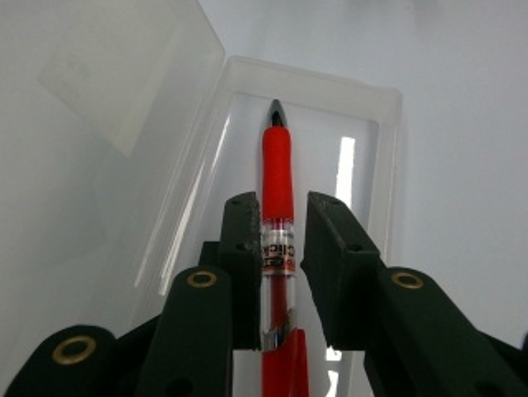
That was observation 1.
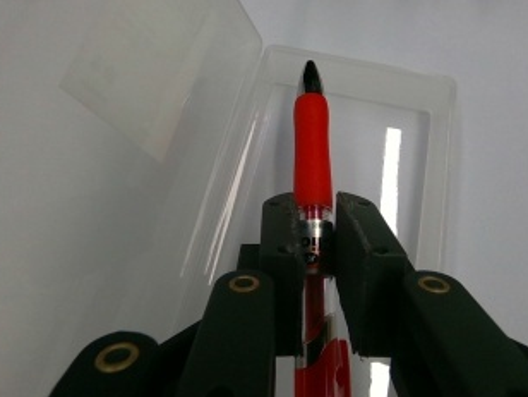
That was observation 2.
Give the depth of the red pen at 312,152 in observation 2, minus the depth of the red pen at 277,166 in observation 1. -25 mm.
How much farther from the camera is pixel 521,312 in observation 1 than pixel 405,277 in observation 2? 62 mm.
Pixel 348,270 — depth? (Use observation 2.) 81 mm.
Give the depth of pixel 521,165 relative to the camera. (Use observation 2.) 140 mm.
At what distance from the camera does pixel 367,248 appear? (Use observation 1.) 76 mm.
